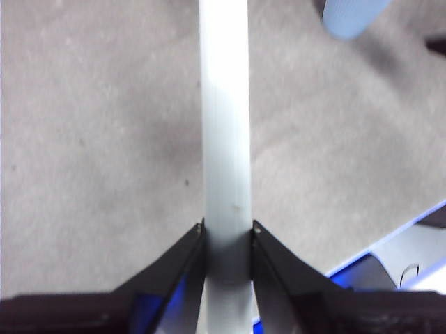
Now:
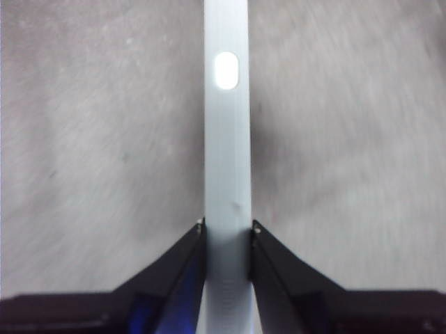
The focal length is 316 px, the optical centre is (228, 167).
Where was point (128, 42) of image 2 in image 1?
[68, 42]
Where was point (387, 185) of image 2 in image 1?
[310, 133]
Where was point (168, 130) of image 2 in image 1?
[118, 114]
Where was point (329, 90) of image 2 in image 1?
[253, 63]
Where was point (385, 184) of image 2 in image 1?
[308, 133]
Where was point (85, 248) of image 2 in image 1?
[55, 229]
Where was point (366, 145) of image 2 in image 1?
[289, 104]
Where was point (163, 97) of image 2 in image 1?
[108, 86]
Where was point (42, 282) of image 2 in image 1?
[19, 266]
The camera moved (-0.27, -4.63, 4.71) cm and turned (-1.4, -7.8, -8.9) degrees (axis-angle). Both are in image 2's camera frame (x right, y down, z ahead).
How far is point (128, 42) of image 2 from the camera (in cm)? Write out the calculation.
In image 1: (68, 42)
Lens distortion: small
Corrected for the turn = (68, 42) rotated by (1.4, 7.8, 8.9) degrees = (138, 21)
Parallax in y = 21 - 42 = -21 px
Pixels from centre = 21 - 167 = -146 px
Depth = (focal length * move down - pixels from centre * move ahead) / parallax = (316 * (-4.63) - (-146) * 4.71) / (-21) = (-1463.08 - (-687.66)) / (-21) = -775.42 / (-21) = 36.9 cm
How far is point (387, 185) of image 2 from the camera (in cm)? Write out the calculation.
In image 1: (310, 133)
Lens distortion: small
Corrected for the turn = (310, 133) rotated by (1.4, 7.8, 8.9) degrees = (363, 141)
Parallax in y = 141 - 185 = -44 px
Pixels from centre = 141 - 167 = -26 px
Depth = (focal length * move down - pixels from centre * move ahead) / parallax = (316 * (-4.63) - (-26) * 4.71) / (-44) = (-1463.08 - (-122.46)) / (-44) = -1340.62 / (-44) = 30.5 cm
